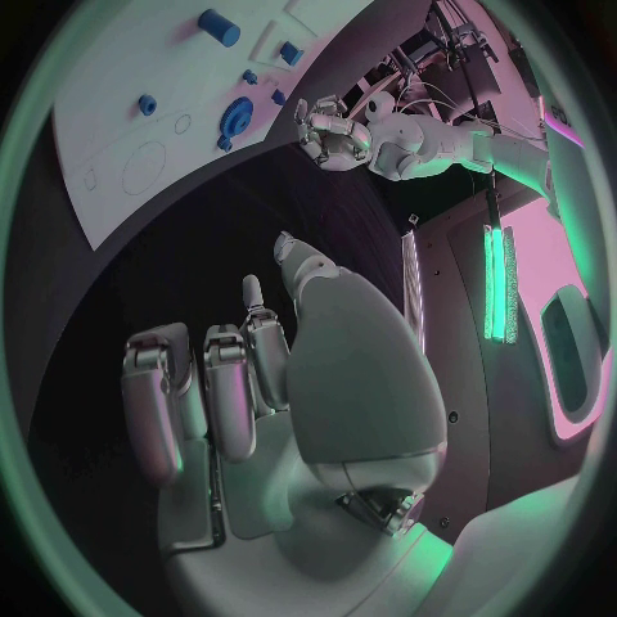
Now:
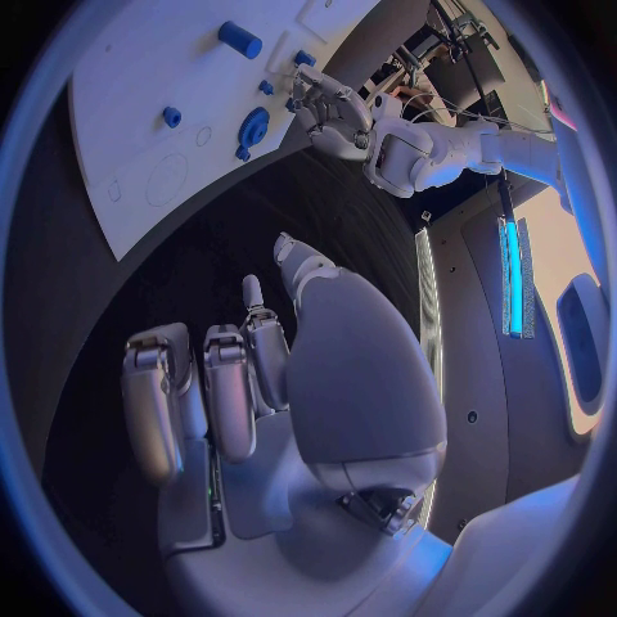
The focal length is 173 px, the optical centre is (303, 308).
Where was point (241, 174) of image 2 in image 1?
[223, 164]
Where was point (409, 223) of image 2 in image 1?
[396, 224]
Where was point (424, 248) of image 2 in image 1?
[410, 250]
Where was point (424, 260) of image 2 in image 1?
[410, 262]
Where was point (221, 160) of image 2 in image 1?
[202, 149]
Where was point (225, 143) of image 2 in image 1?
[206, 131]
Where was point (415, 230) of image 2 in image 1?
[402, 232]
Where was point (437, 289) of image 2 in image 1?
[421, 292]
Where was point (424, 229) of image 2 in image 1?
[411, 232]
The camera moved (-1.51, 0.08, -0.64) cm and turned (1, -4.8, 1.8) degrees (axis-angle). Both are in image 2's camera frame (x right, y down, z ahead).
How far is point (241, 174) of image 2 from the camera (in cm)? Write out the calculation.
In image 1: (223, 164)
Lens distortion: too large to triangulate
Estimated depth ≈ 33.7 cm
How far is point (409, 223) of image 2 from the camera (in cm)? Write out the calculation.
In image 1: (396, 224)
Lens distortion: too large to triangulate
Estimated depth ≈ 252.9 cm
